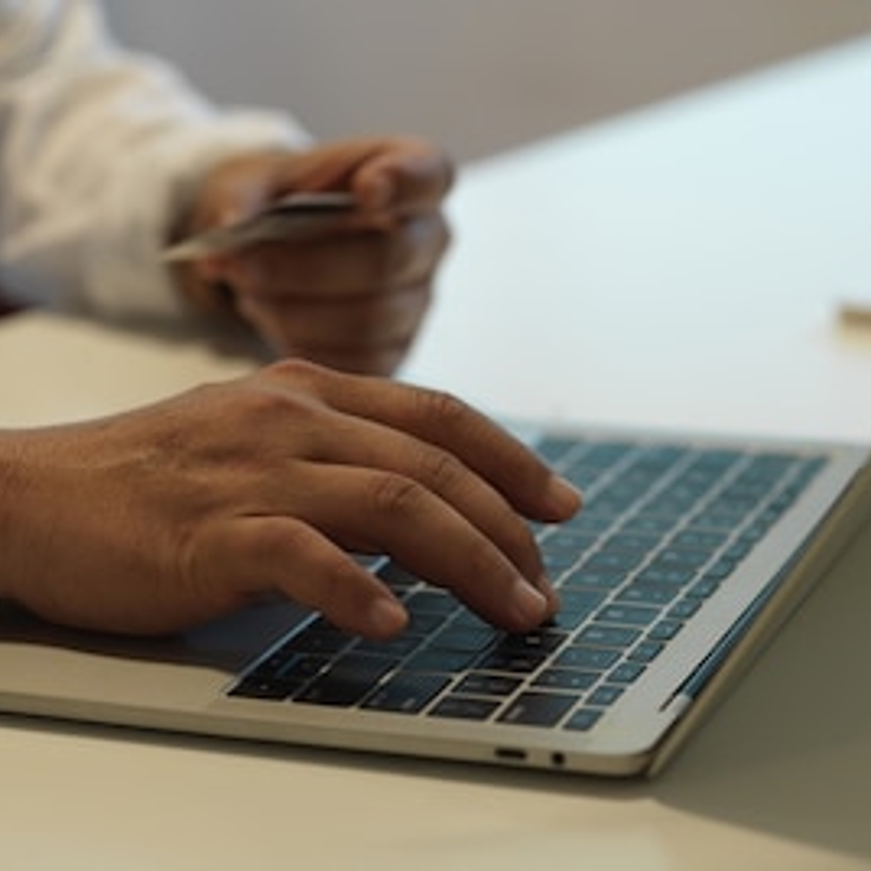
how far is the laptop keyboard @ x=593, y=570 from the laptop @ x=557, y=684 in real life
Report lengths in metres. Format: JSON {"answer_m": 0.10}
